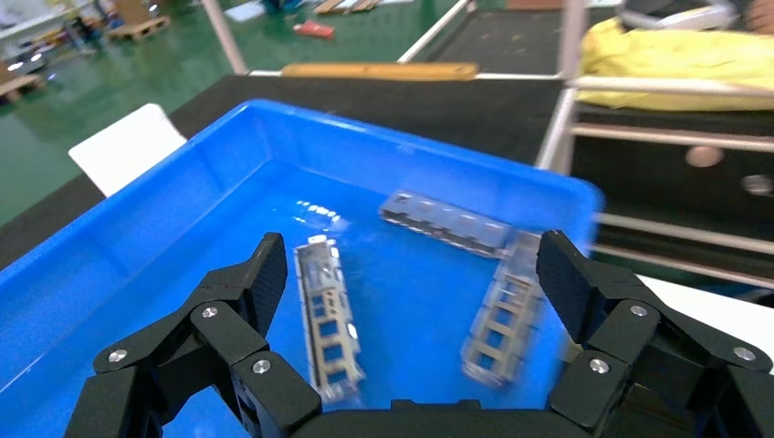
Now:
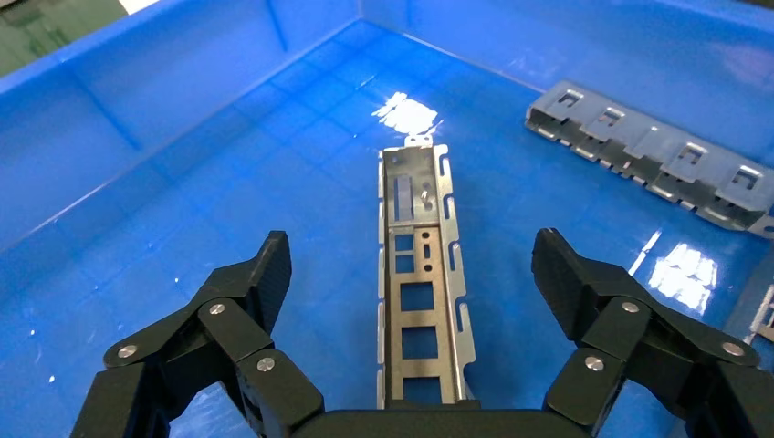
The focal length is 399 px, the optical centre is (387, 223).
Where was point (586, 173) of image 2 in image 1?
[417, 240]
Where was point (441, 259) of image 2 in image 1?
[340, 305]
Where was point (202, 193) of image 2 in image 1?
[180, 295]
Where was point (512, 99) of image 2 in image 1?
[372, 202]
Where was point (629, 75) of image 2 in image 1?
[427, 183]
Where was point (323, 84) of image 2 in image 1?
[251, 208]
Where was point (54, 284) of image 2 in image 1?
[82, 375]
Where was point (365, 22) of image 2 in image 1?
[274, 161]
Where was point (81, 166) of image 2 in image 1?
[88, 292]
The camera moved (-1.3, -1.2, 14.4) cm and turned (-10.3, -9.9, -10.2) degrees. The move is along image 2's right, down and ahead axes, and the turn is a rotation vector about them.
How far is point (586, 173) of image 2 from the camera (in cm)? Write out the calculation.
Same point in image 1: (417, 240)
Lens distortion: small
Without the rotation = (417, 240) rotated by (10.3, 9.9, 10.2) degrees = (491, 179)
Parallax in x = 491 - 586 = -95 px
Pixels from centre = 491 - 387 = 104 px
Depth = (focal length * move right - pixels from centre * move ahead) / parallax = (399 * (-1.3) - 104 * 14.4) / (-95) = (-518.7 - 1497.6) / (-95) = -2016.3 / (-95) = 21.2 cm
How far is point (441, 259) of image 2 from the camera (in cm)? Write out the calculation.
Same point in image 1: (340, 305)
Lens distortion: small
Without the rotation = (340, 305) rotated by (10.3, 9.9, 10.2) degrees = (402, 229)
Parallax in x = 402 - 441 = -39 px
Pixels from centre = 402 - 387 = 15 px
Depth = (focal length * move right - pixels from centre * move ahead) / parallax = (399 * (-1.3) - 15 * 14.4) / (-39) = (-518.7 - 216) / (-39) = -734.7 / (-39) = 18.8 cm
